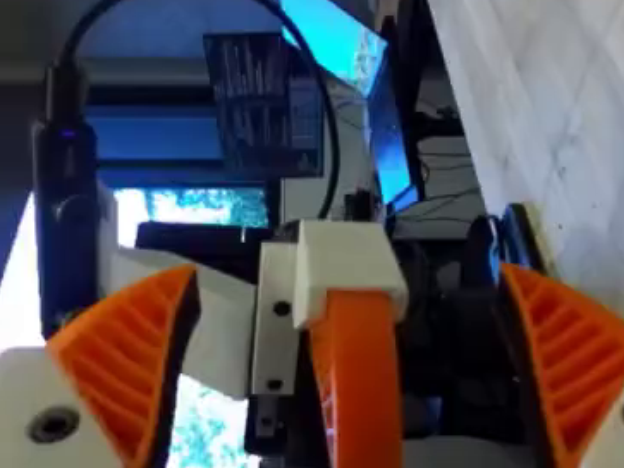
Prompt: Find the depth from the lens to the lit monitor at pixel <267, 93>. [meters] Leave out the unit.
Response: 2.18

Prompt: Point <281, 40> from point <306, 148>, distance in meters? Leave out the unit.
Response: 0.45

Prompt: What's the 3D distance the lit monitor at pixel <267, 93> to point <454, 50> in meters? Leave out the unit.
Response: 1.53

